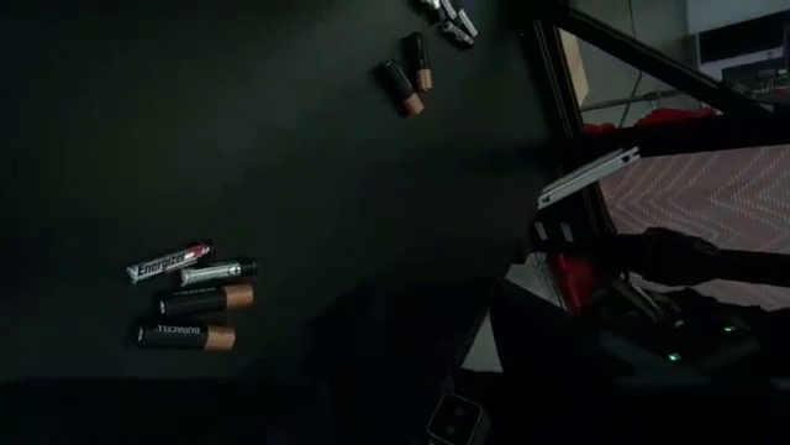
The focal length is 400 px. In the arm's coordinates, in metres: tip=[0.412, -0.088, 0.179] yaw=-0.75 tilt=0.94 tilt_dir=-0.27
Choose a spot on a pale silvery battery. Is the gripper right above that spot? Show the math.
Pale silvery battery: pixel (237, 267)
Where the gripper would land: (184, 268)
Gap right in the image ≈ 0.030 m
Gap up in the image ≈ -0.001 m
Image right, in the arm's axes = (cos(yaw), sin(yaw)) = (cos(-0.75), sin(-0.75)) = (0.732, -0.682)
Image up, in the arm's axes = (-sin(yaw), cos(yaw)) = (0.682, 0.732)
Move = gap right · image right + gap up · image up = 0.030 · (0.732, -0.682) + (-0.001) · (0.682, 0.732) = (0.021, -0.021) m
New position = tip + move = (0.412, -0.088) + (0.021, -0.021) = (0.433, -0.109) m
Distance to move = √(0.021² + (-0.021)²) = 0.030 m
Lined up (within 0.02 m)? 0.030 ≥ 0.02, so no
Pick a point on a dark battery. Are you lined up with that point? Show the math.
Dark battery: pixel (215, 298)
Where the gripper would land: (184, 268)
Gap right in the image ≈ 0.016 m
Gap up in the image ≈ -0.017 m
Image right, in the arm's axes = (cos(yaw), sin(yaw)) = (cos(-0.75), sin(-0.75)) = (0.732, -0.682)
Image up, in the arm's axes = (-sin(yaw), cos(yaw)) = (0.682, 0.732)
Move = gap right · image right + gap up · image up = 0.016 · (0.732, -0.682) + (-0.017) · (0.682, 0.732) = (0.000, -0.023) m
New position = tip + move = (0.412, -0.088) + (0.000, -0.023) = (0.412, -0.111) m
Distance to move = √(0.000² + (-0.023)²) = 0.023 m
Lined up (within 0.02 m)? 0.023 ≥ 0.02, so no
